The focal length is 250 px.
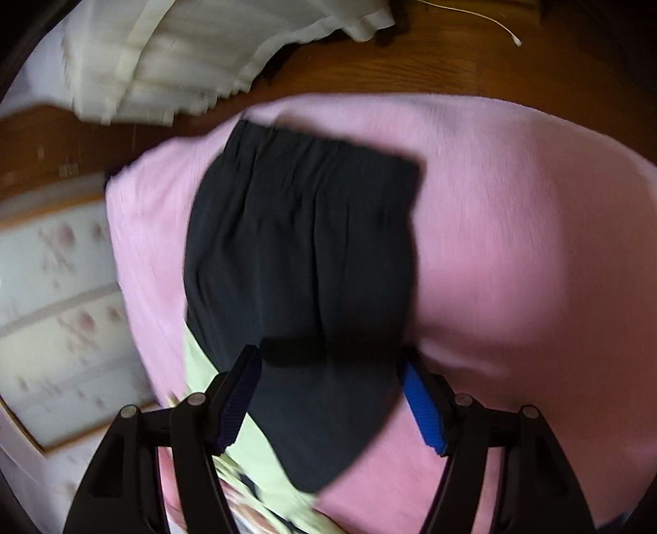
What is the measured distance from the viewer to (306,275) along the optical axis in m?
0.118

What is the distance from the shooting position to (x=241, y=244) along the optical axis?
14.3 cm

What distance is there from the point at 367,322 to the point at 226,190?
0.116m

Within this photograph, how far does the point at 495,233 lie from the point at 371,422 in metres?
0.104

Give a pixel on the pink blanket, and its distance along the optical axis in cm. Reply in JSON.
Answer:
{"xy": [513, 226], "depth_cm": 6.9}

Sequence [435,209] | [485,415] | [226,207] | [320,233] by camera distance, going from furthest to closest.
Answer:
[226,207] → [320,233] → [435,209] → [485,415]

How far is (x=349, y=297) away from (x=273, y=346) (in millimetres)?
53

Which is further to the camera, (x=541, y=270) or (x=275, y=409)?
(x=275, y=409)

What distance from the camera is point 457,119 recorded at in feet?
0.234

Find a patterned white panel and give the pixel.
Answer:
(61,308)

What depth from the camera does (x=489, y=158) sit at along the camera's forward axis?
0.225 ft

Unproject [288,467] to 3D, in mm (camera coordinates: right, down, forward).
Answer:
(-34, 164, 176)

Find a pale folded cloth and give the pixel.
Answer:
[197, 54]

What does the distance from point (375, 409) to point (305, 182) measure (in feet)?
0.377

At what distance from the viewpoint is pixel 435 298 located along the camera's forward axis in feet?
0.305

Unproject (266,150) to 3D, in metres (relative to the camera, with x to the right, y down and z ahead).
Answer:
(-0.035, -0.074, 0.127)

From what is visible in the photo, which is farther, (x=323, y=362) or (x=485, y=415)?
(x=323, y=362)

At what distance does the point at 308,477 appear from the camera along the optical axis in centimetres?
16.3

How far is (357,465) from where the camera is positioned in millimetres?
130

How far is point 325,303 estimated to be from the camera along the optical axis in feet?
0.376
